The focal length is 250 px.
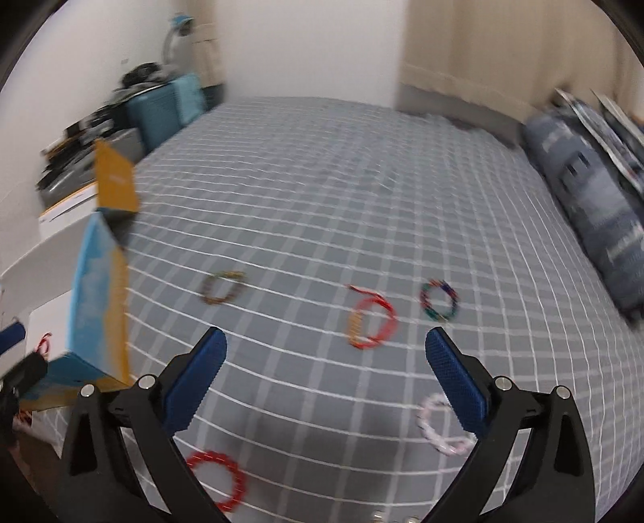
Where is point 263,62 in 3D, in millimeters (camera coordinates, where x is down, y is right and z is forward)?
(-914, -296, 830)

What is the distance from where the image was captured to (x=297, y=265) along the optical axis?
1.168 ft

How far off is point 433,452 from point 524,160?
105.2 cm

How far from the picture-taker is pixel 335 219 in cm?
43.9

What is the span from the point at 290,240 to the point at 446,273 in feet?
0.828

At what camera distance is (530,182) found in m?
0.629

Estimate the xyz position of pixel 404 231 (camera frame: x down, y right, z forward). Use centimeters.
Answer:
(-5.5, 13.5, 42.8)

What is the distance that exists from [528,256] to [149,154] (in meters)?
1.189

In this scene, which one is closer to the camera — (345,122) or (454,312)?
(454,312)

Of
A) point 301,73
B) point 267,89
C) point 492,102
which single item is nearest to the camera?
point 492,102

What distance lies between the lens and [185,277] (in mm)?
325

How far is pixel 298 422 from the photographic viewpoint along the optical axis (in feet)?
0.681

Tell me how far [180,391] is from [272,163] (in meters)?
0.627

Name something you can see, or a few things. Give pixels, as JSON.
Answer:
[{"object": "beige curtain", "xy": [503, 52]}, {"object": "blue patterned pillow", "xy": [596, 209]}]

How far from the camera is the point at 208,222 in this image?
1.384ft

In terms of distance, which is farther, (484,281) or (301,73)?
(301,73)

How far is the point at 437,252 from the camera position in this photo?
0.394 metres

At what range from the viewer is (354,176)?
1.849 ft
